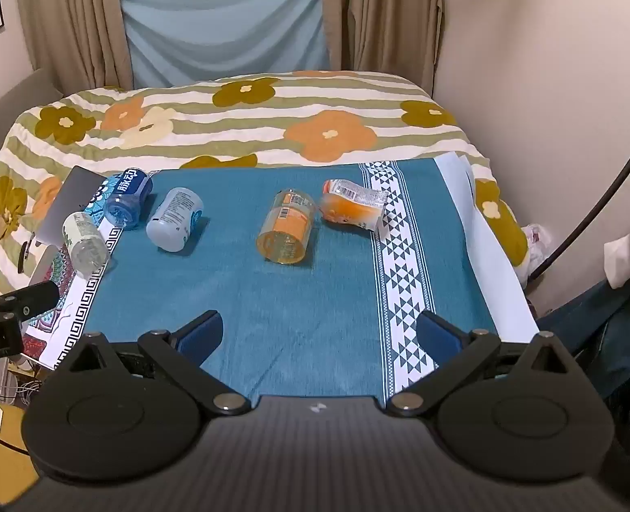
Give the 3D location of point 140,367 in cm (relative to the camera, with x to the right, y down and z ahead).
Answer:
(-5.3, 3.4, 7.6)

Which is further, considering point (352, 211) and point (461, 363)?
point (352, 211)

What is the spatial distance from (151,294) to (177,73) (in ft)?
5.147

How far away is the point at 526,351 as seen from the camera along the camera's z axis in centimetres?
6.7

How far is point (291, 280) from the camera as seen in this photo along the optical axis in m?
0.368

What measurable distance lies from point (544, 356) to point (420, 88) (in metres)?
1.401

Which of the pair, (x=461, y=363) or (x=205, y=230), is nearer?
(x=461, y=363)

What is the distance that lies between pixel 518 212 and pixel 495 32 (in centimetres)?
65.2

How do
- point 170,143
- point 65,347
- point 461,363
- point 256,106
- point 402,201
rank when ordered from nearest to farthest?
point 461,363, point 65,347, point 402,201, point 170,143, point 256,106

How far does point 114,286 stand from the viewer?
0.359m

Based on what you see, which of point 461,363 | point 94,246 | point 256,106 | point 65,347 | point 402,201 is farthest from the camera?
point 256,106

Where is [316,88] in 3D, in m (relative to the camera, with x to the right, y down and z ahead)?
(0.004, -0.651, 1.051)

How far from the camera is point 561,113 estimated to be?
54.4cm

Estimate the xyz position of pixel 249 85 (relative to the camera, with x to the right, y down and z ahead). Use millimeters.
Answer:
(-270, -694, 1073)

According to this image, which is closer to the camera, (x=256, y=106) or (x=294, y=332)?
(x=294, y=332)

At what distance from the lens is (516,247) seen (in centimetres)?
56.1

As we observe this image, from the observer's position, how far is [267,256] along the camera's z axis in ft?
1.231

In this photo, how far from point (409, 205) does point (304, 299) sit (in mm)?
221

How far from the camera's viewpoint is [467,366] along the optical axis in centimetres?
6.8

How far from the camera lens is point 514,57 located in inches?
25.68

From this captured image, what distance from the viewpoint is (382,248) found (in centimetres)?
39.3

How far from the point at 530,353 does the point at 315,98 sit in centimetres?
112.2

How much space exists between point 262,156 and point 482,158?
64.2cm
